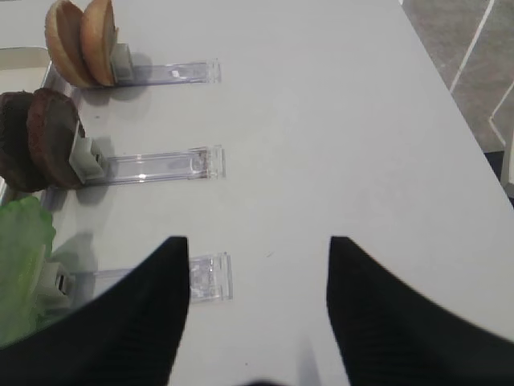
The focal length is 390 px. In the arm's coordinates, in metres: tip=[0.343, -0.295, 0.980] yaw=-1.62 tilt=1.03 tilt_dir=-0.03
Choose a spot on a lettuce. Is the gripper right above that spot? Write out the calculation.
Lettuce: at (21, 258)
Spot straight below the gripper: below the image
Gap right in the image ~ -0.161 m
Gap up in the image ~ 0.065 m
Image right, in the arm's axes = (cos(yaw), sin(yaw)) = (cos(-1.62), sin(-1.62)) = (-0.049, -0.999)
Image up, in the arm's axes = (-sin(yaw), cos(yaw)) = (0.999, -0.049)
Move = gap right * image right + gap up * image up = -0.161 * (-0.049, -0.999) + 0.065 * (0.999, -0.049) = (0.073, 0.158) m
Goal = tip + move = (0.343, -0.295) + (0.073, 0.158) = (0.416, -0.137) m
Length of the move = sqrt(0.073**2 + 0.158**2) = 0.174 m
Lined up (within 0.02 m)? 0.174 >= 0.02, so no
